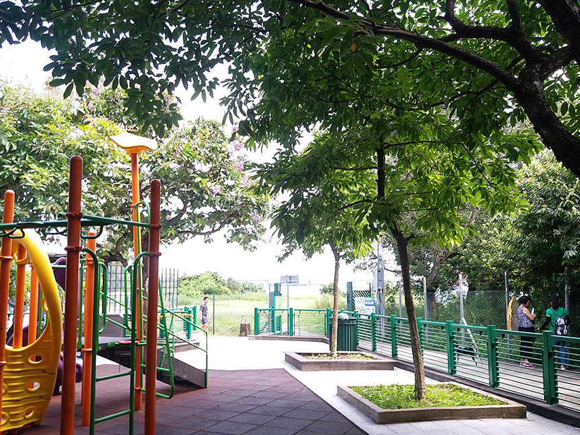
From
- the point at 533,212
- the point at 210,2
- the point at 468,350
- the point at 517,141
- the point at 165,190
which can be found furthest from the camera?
the point at 165,190

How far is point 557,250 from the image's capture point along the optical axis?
14.0 m

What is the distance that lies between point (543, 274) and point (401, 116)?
9067mm

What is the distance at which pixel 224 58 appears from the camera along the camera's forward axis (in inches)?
264

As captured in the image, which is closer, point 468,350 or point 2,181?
point 468,350

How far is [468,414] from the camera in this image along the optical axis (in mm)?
7982

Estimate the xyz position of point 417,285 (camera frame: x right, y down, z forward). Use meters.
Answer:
(5.72, 3.05, 26.16)

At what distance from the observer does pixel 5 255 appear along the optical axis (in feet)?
22.3

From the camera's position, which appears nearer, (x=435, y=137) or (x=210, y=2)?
(x=210, y=2)

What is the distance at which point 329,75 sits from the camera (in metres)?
6.98

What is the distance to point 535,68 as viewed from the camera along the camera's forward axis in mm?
5063

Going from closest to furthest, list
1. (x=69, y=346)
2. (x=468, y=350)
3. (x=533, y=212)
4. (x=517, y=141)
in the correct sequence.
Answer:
(x=69, y=346), (x=517, y=141), (x=468, y=350), (x=533, y=212)

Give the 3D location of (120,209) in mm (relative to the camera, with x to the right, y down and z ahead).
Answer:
(-4857, -236, 16982)

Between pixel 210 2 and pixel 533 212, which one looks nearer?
pixel 210 2

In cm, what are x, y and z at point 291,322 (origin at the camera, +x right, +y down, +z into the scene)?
(4, 392, 2199)

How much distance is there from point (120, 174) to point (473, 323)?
10.9m

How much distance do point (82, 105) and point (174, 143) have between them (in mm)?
2858

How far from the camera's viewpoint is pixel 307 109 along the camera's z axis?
24.3ft

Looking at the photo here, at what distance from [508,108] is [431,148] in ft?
5.32

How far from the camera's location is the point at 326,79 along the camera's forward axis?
704 centimetres

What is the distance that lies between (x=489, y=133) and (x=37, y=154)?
12078mm

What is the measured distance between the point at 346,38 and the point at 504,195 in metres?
5.44

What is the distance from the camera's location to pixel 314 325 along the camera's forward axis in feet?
80.0
